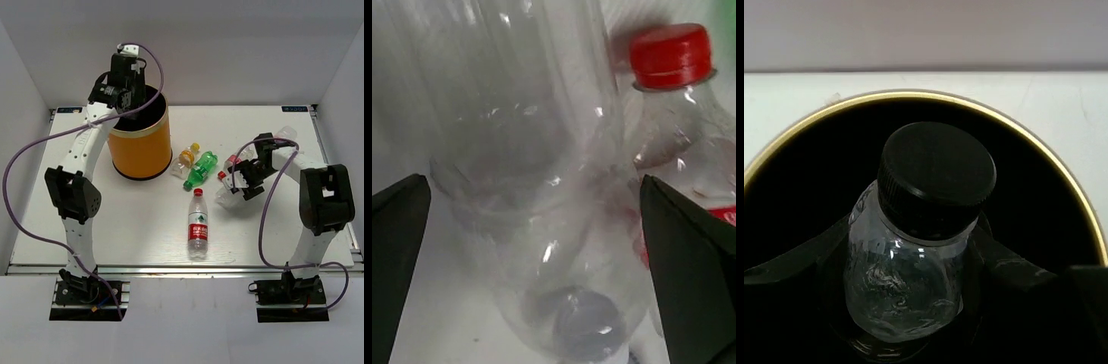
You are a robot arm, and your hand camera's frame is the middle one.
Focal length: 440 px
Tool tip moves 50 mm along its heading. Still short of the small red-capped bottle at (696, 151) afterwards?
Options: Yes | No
No

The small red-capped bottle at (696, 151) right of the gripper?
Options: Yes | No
Yes

